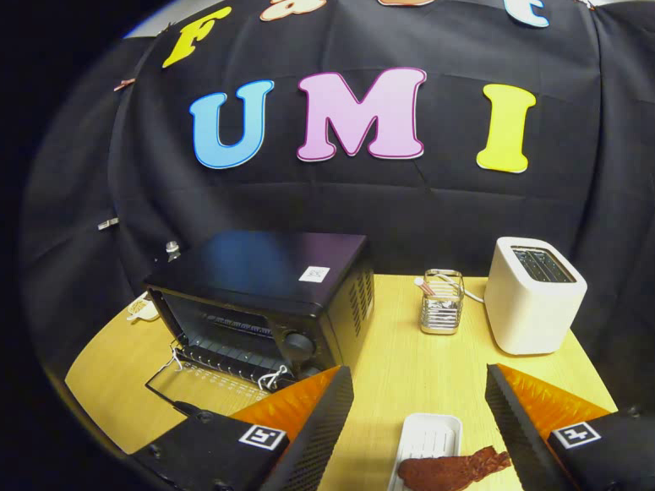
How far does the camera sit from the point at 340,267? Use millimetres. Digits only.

358

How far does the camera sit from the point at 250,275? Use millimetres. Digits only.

356

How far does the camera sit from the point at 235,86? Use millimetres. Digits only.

721

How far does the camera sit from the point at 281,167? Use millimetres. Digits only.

792

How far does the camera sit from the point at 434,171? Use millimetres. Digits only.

693

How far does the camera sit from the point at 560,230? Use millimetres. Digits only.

651

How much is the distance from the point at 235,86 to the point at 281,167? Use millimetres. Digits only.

382

